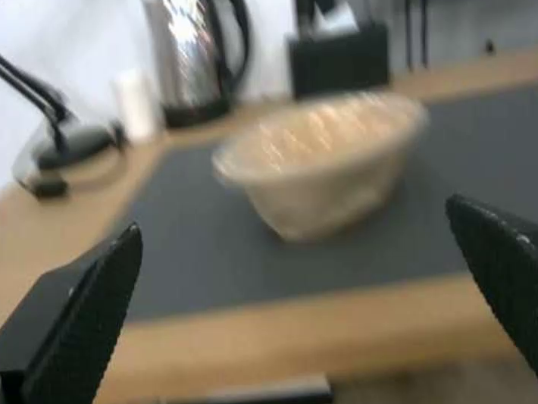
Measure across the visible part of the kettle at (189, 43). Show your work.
Physical span ≈ 19.6 cm
Edges: (153, 50), (250, 33)
Span in the image = √((250 − 153)² + (50 − 33)²) = 98 px
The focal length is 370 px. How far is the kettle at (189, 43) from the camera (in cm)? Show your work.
Distance from the camera = focal length × physical span ÷ span in the image = 370 × 19.6 ÷ 98 = 74.0 cm
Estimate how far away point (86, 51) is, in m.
0.846
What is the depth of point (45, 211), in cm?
52.7
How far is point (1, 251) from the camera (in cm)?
45.3
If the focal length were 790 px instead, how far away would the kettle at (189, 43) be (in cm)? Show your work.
Distance from the camera = focal length × physical span ÷ span in the image = 790 × 19.6 ÷ 98 = 158.0 cm
